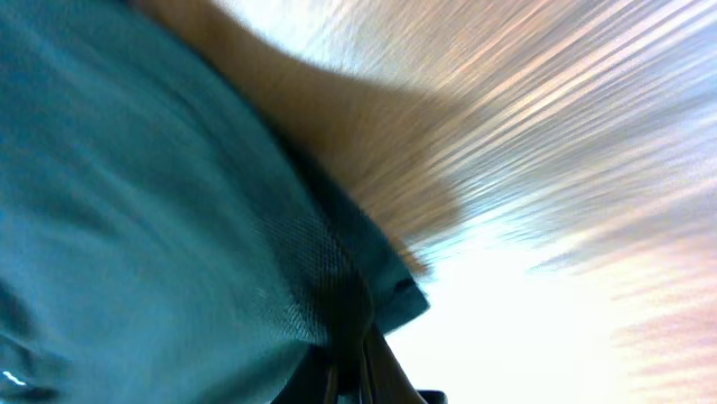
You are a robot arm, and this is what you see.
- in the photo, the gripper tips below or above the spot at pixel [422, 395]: Above.
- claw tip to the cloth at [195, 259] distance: 7.6 centimeters.
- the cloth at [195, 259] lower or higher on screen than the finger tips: Higher.
